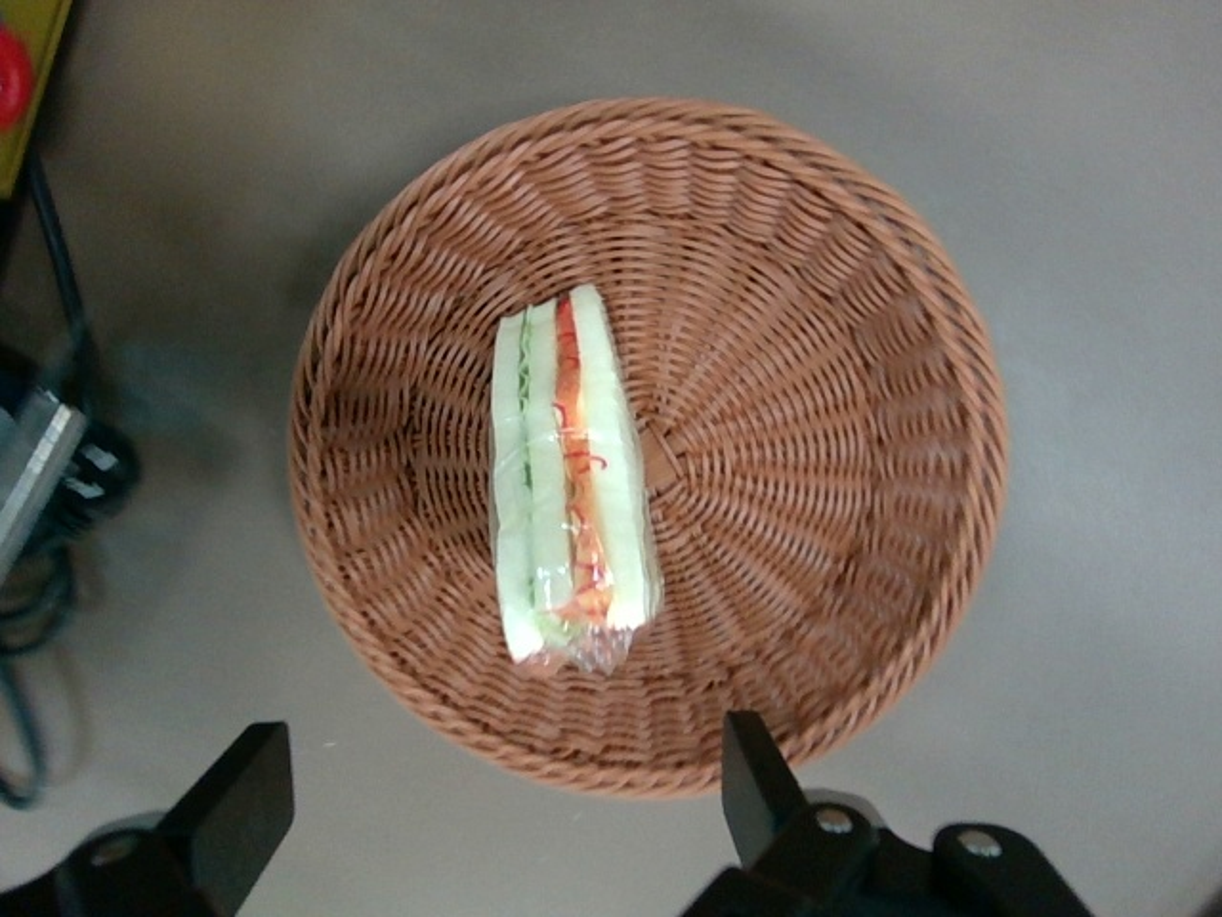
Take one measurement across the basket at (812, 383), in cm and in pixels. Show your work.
Real size ≈ 29.2 cm
Edge pixels: (306, 549), (985, 341)
Size in the image = √((985 − 306)² + (549 − 341)²) = 710 px
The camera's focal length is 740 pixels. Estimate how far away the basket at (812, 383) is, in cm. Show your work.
Distance from the camera = focal length × real size ÷ size in the image = 740 × 29.2 ÷ 710 = 30.4 cm
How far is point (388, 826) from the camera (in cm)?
41.2
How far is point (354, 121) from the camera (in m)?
0.330
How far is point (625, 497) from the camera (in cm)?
26.2
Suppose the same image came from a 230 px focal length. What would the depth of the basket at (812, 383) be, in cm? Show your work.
Distance from the camera = focal length × real size ÷ size in the image = 230 × 29.2 ÷ 710 = 9.5 cm
